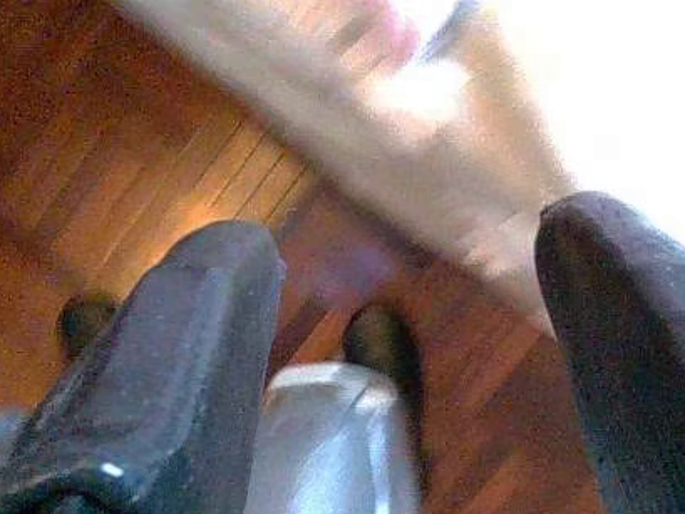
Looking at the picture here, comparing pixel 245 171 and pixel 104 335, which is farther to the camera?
pixel 245 171

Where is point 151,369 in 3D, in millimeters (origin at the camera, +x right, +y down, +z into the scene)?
(-17, 10, 63)

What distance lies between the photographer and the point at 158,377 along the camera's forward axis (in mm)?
62

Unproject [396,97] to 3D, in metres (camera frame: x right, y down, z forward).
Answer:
(0.020, -0.060, 0.255)

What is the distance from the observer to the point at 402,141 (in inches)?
10.79

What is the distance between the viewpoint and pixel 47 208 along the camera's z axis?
0.70m

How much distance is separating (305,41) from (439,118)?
0.06 meters

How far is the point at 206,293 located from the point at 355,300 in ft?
1.94

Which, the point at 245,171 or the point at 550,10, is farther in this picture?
the point at 245,171

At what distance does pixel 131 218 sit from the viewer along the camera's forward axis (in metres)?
0.69

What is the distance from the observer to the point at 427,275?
2.141 ft

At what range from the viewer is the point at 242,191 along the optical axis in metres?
0.67

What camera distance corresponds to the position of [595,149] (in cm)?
22.3

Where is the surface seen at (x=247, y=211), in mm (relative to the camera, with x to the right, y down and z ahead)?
(-94, -44, 672)

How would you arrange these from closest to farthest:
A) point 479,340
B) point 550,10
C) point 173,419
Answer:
point 173,419, point 550,10, point 479,340

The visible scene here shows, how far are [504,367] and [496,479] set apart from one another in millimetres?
116

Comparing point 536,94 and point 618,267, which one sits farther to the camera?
point 536,94

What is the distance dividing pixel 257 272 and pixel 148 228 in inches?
24.85

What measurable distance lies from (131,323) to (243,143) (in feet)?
2.03

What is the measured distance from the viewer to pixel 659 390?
0.06 m

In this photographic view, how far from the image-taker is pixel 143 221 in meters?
0.69

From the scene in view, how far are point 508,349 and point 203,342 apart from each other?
613mm

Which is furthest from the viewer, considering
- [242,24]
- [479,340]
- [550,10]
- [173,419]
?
[479,340]
